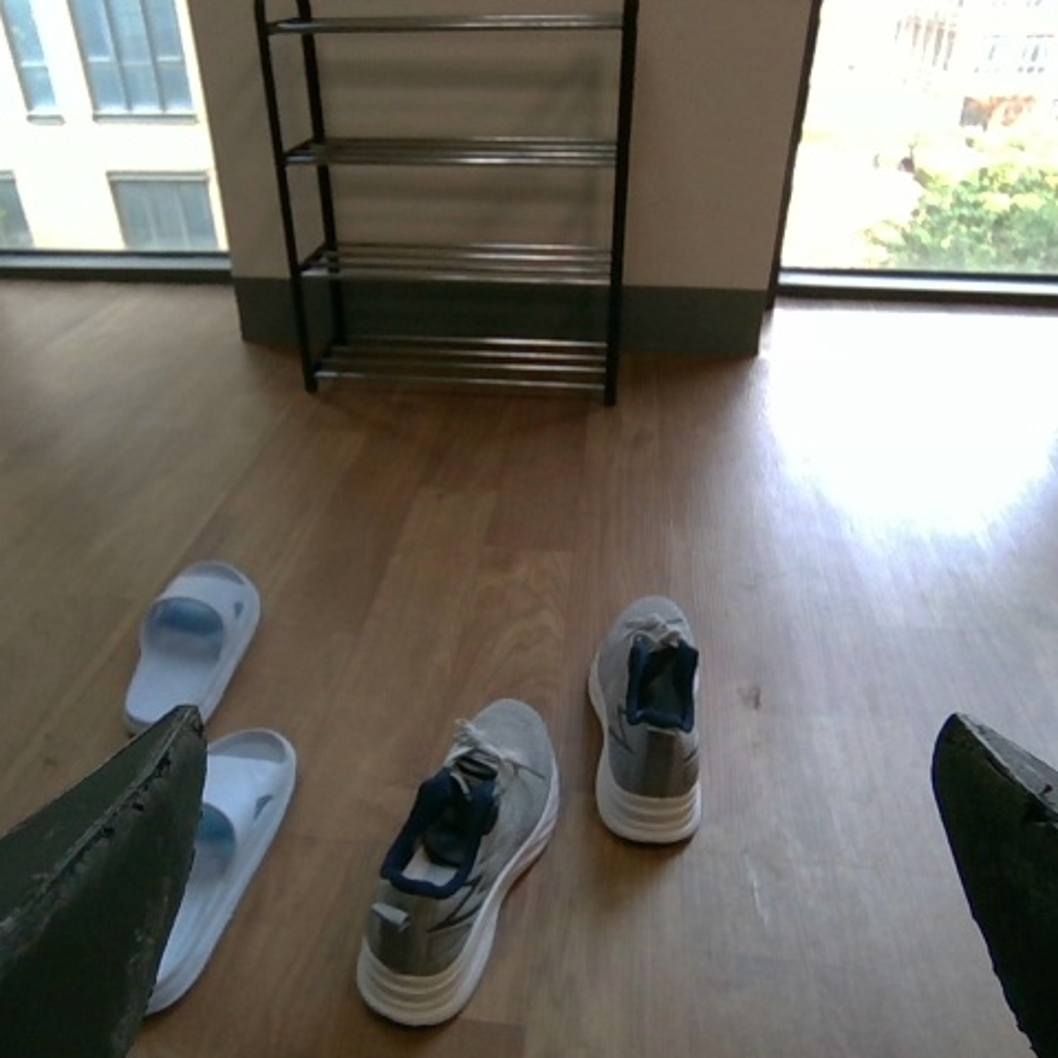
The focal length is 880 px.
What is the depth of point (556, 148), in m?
1.341
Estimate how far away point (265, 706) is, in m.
0.824
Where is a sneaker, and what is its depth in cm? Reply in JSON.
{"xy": [481, 821], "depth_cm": 55.7}
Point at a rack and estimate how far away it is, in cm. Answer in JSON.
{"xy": [329, 276], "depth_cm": 148.3}
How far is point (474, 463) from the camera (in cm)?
122.2
